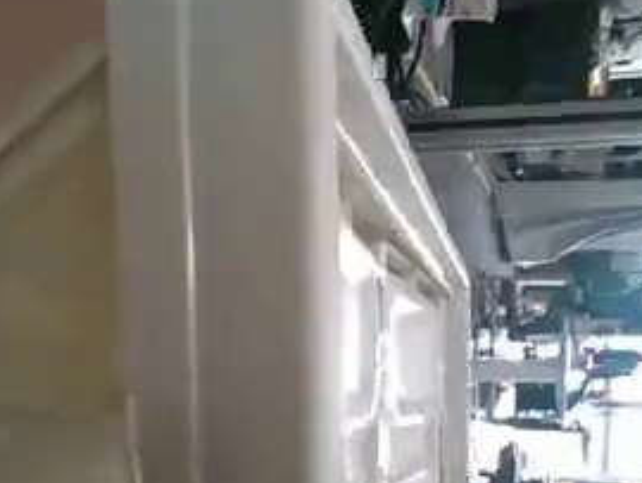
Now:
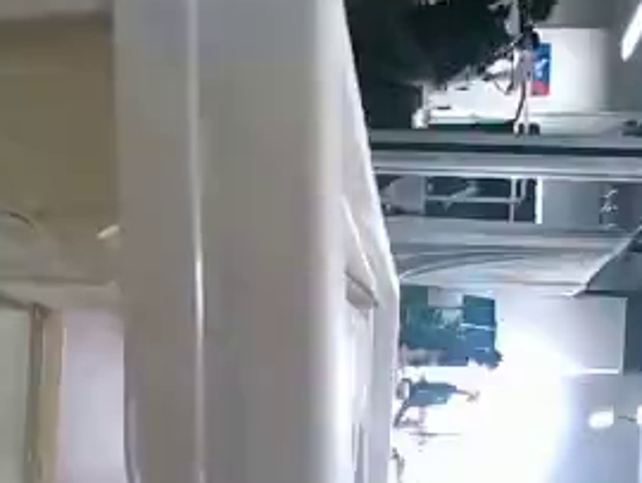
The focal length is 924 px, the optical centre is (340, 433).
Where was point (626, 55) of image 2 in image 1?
out of view
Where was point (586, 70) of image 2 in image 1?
out of view
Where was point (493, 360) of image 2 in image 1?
out of view
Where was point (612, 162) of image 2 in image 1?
out of view
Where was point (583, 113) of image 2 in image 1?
out of view
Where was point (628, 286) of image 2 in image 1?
out of view
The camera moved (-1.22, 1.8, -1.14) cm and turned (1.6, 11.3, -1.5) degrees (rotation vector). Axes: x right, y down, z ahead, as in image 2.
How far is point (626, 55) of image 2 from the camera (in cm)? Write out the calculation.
In image 1: out of view, so can't triangulate
Estimated depth ≈ 667.0 cm
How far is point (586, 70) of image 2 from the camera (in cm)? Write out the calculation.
In image 1: out of view, so can't triangulate
Estimated depth ≈ 670.5 cm
